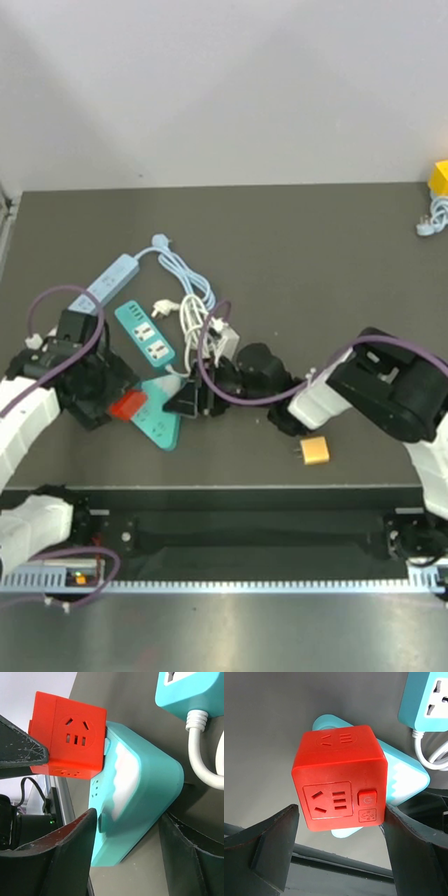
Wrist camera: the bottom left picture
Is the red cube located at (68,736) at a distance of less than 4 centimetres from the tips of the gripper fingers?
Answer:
Nope.
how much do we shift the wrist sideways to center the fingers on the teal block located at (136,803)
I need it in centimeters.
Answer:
0.6 to the right
